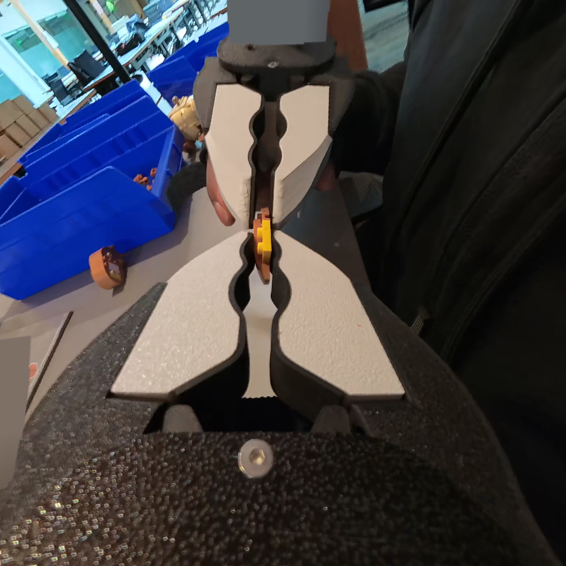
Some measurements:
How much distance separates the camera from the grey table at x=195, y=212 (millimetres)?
Roughly 350 millimetres
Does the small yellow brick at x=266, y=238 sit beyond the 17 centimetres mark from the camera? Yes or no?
No
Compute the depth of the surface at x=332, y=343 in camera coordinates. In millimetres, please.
Roughly 77 millimetres
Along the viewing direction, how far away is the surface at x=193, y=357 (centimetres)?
Roughly 7.0 centimetres
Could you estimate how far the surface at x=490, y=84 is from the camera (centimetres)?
Roughly 11.3 centimetres
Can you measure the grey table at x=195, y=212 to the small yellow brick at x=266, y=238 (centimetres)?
Roughly 26.7 centimetres
